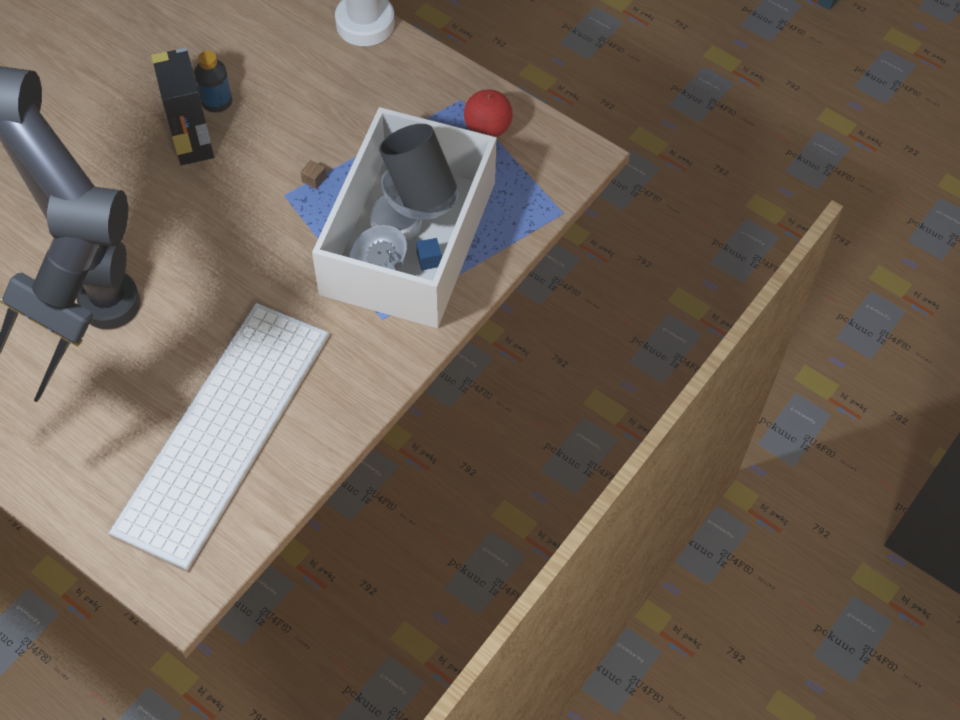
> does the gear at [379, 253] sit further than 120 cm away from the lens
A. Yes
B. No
A. Yes
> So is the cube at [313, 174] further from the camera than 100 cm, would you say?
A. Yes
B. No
A. Yes
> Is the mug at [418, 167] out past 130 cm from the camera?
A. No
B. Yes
B. Yes
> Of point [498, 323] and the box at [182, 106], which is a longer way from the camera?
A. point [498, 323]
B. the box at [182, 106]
A. point [498, 323]
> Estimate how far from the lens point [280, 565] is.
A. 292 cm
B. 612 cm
A. 292 cm
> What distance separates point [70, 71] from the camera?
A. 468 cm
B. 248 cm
B. 248 cm
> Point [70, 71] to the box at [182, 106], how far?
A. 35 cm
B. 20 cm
A. 35 cm
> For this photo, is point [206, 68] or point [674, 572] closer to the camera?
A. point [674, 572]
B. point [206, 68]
B. point [206, 68]
